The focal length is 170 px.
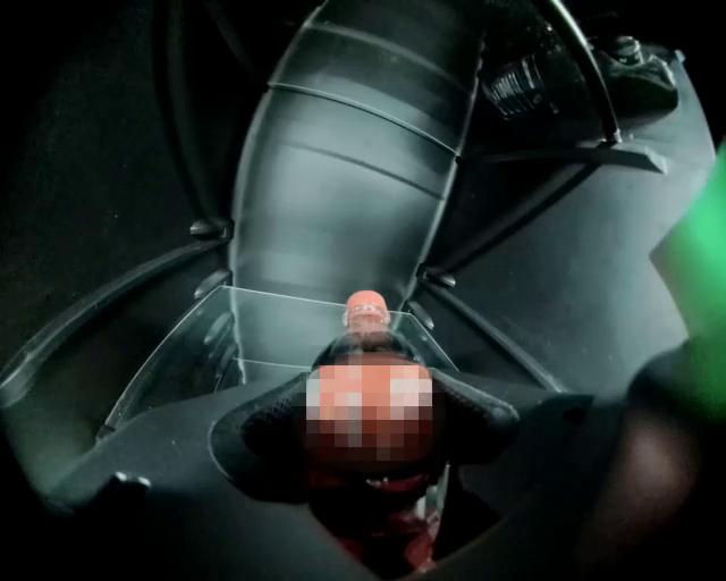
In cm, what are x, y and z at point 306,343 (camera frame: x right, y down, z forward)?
(-9.9, 9.2, 27.9)

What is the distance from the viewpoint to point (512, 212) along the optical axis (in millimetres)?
140

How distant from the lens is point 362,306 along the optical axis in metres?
0.106

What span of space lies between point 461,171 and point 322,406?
311 mm

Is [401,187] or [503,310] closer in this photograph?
[503,310]

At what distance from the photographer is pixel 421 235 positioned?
0.251 metres

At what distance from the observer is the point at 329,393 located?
0.232ft

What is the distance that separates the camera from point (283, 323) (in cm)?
25.5

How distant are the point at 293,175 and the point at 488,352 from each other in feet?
0.995

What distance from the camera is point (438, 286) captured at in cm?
24.0

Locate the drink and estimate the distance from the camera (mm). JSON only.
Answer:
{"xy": [366, 309], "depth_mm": 105}

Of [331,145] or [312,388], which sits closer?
[312,388]

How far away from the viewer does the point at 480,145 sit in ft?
0.549

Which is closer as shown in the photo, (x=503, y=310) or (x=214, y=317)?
(x=503, y=310)

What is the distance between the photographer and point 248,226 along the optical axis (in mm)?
191

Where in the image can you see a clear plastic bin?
(279,327)

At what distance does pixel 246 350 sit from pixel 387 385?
29.7 cm

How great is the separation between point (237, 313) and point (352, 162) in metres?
0.270

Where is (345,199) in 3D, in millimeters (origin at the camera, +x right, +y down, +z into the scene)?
(-25, -118, 206)
